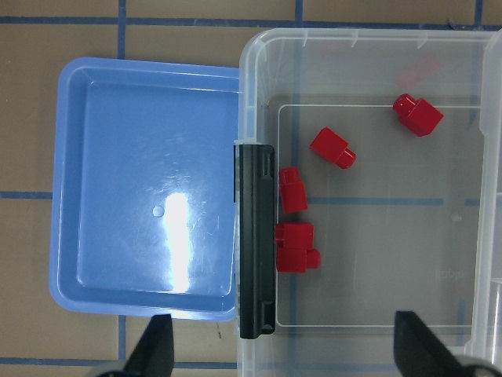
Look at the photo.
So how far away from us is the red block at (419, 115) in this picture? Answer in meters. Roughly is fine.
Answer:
Approximately 0.46 m.
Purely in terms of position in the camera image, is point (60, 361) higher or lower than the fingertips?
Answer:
In the camera image, point (60, 361) appears lower than the fingertips.
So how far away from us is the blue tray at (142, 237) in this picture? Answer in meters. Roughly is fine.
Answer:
Approximately 0.50 m.
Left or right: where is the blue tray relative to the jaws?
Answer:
Going by the photo, left.
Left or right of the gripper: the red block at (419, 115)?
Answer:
Going by the photo, right.
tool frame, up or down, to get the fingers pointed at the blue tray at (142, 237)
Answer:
You'd move down.
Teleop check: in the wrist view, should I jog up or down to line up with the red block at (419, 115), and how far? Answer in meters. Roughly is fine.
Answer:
That's 0.12 m up, gripper frame.
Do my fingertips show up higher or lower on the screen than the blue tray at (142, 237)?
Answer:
The fingertips are lower in the 2D image.
